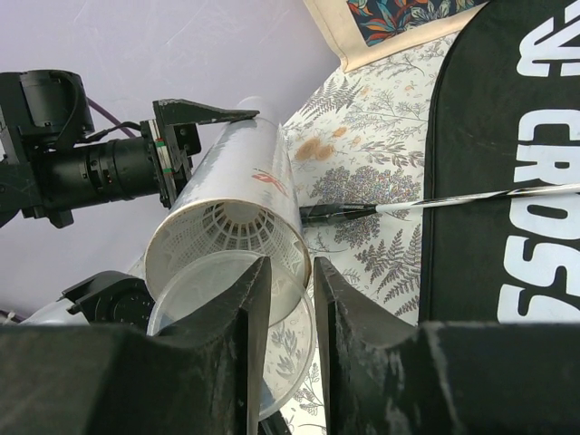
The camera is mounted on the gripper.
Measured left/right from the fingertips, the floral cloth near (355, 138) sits 9 centimetres to the right.
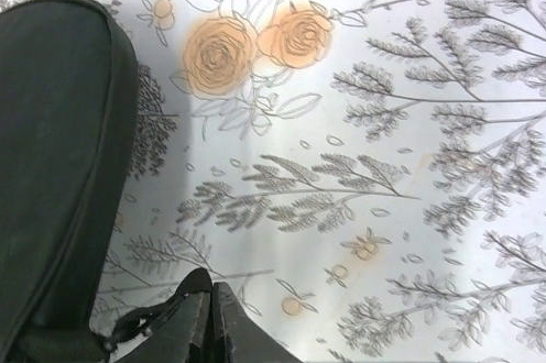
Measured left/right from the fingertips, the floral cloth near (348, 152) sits 6 centimetres to the right.
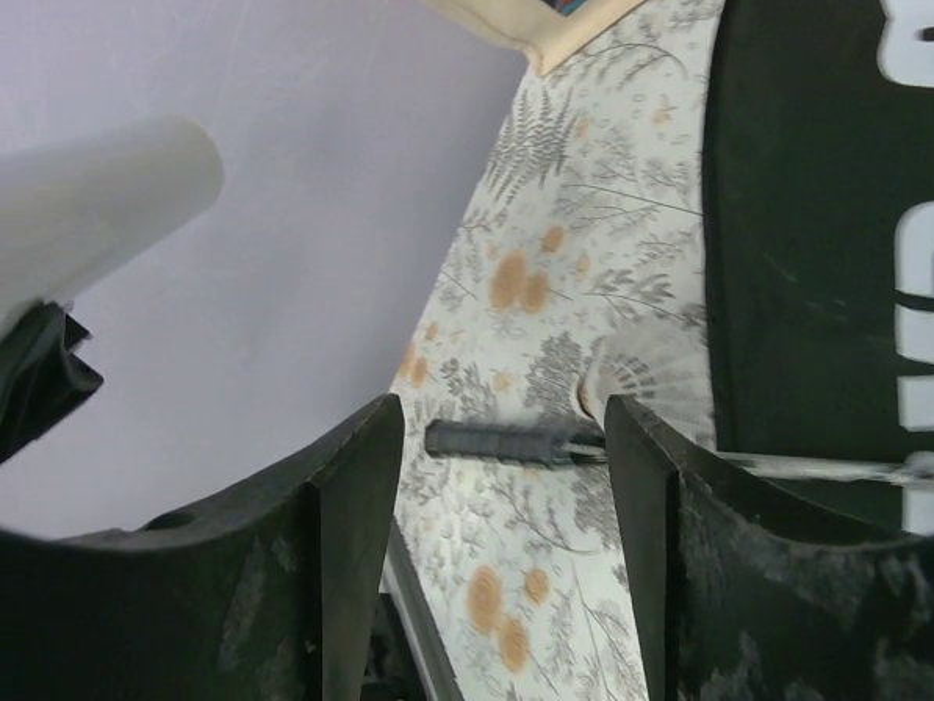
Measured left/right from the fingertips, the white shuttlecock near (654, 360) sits 8 centimetres to the right.
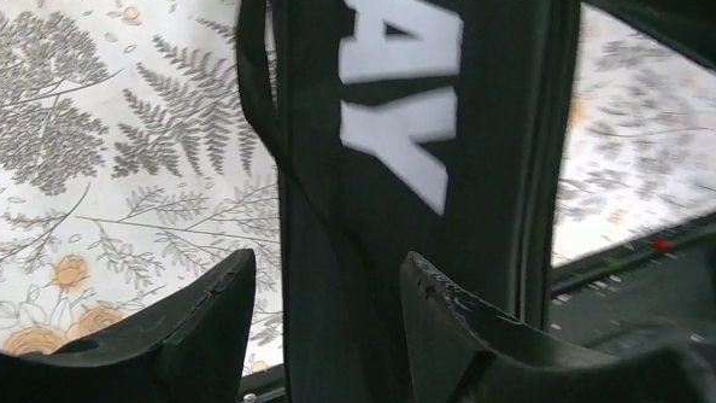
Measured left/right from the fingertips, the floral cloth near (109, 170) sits 13 centimetres to the left.
